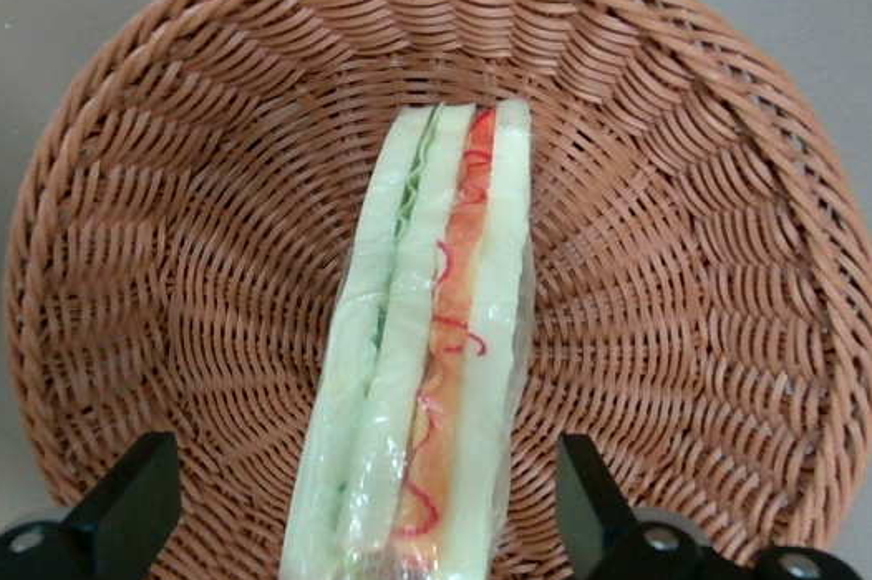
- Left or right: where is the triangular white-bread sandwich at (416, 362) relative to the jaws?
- right
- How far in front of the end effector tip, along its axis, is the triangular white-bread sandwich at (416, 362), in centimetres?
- 0.6 cm
